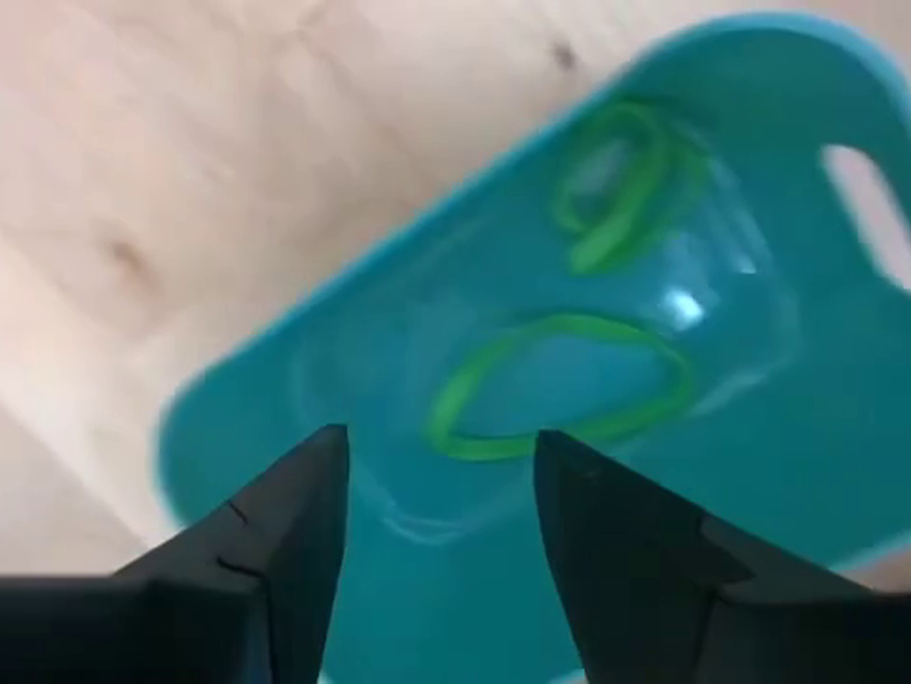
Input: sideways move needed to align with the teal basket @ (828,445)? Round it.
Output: right by 3 inches
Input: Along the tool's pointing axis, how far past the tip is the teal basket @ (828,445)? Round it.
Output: roughly 1 inch
